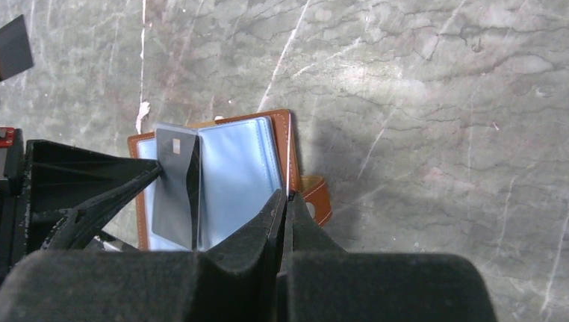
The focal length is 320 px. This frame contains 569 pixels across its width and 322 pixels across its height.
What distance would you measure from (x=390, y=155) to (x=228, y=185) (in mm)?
110

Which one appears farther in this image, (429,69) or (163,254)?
(429,69)

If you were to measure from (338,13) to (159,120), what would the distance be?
0.162m

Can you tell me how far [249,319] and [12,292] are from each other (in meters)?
0.035

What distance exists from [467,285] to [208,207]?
21.9 cm

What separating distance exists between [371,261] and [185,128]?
8.89 inches

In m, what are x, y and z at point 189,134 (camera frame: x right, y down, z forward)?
(-0.068, -0.019, 0.236)

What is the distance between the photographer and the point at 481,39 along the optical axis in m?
0.143

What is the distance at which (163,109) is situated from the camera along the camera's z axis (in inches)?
10.09

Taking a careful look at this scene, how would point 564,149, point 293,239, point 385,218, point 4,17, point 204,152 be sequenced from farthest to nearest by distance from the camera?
point 4,17
point 204,152
point 385,218
point 564,149
point 293,239

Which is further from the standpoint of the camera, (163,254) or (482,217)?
(482,217)

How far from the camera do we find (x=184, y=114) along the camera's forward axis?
0.808 ft

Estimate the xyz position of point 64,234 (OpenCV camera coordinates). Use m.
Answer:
(-0.115, 0.039, 0.174)

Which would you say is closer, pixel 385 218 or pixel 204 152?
pixel 385 218

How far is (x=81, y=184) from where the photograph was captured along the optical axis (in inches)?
8.31

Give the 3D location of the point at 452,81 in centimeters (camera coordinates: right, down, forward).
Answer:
(8.1, -3.9, 15.2)

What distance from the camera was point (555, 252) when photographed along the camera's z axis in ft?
0.459

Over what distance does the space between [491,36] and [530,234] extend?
0.093 m

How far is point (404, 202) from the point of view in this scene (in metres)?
0.172

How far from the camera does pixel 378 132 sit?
17.3cm

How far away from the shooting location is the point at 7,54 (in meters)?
0.372

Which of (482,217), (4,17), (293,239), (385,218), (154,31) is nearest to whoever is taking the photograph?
(293,239)

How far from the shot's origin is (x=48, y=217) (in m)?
0.174
